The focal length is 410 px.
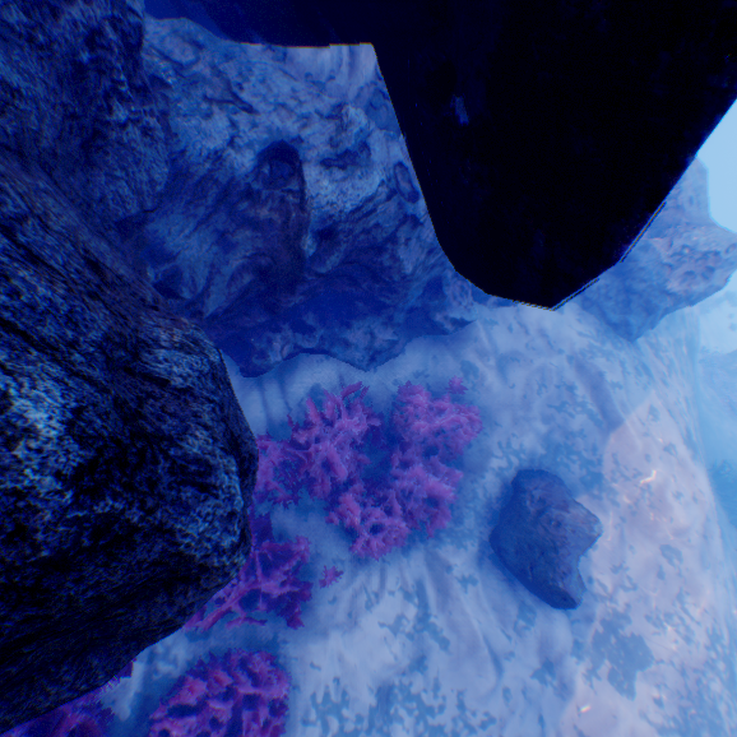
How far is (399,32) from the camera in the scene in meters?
2.31

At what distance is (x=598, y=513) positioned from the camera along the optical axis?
842 cm

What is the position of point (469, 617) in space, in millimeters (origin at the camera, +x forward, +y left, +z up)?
(6815, -1706, -4232)

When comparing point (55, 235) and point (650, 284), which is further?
point (650, 284)

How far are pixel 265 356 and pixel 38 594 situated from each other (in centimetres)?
519

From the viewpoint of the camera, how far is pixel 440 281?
7.43m

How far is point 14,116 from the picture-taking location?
84.0 inches

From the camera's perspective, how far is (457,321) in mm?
7760

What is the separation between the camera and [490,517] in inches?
309

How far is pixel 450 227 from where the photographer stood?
8.61 feet

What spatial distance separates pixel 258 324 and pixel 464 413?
423 centimetres

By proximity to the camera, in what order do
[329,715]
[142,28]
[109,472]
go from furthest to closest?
[329,715] → [142,28] → [109,472]

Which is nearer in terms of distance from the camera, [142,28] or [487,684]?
[142,28]

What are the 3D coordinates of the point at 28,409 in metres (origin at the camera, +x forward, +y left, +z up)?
(1.33, 1.14, -0.14)

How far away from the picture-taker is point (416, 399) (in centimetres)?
756

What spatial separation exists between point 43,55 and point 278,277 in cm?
284

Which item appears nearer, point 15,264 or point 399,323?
point 15,264

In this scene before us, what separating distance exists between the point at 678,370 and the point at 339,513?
1169 cm

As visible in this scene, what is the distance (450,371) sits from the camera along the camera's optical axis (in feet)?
27.9

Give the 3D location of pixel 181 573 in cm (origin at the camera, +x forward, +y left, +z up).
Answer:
(184, 87, -96)

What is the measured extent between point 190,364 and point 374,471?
5.43 m

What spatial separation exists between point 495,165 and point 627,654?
30.1ft

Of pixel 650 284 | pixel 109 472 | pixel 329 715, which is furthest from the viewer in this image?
pixel 650 284
